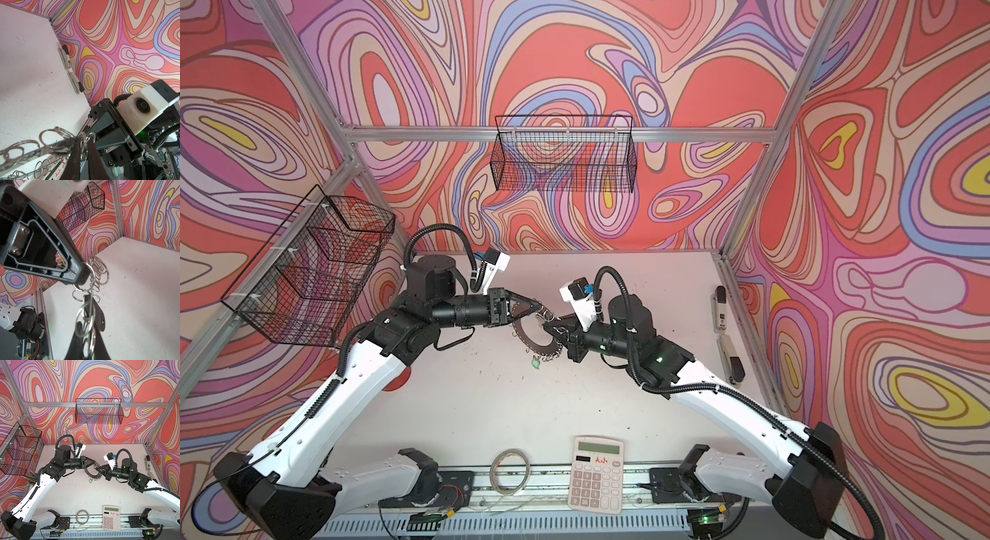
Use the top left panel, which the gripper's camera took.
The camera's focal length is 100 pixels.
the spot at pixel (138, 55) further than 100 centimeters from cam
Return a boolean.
false
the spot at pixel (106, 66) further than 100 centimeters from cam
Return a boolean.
false
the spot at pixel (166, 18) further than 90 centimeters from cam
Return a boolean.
false
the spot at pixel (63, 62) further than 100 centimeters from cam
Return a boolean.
false
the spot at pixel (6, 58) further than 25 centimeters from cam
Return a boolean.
true
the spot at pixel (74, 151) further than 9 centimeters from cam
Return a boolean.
false
